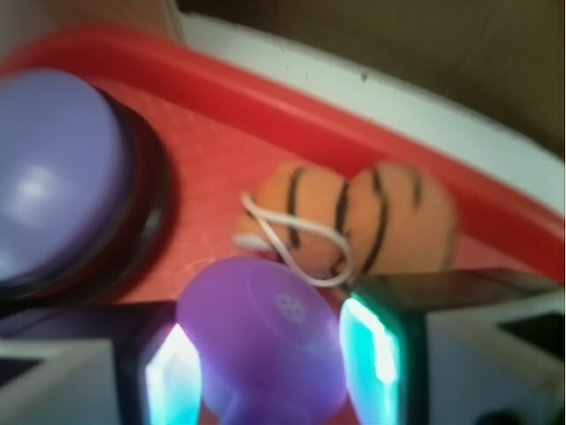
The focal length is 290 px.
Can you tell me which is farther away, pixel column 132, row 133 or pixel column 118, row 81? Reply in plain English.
The farther one is pixel column 118, row 81.
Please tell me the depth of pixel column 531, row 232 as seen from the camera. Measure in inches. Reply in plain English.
3.8 inches, roughly.
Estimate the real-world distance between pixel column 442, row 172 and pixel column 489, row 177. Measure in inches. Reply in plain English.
0.7 inches
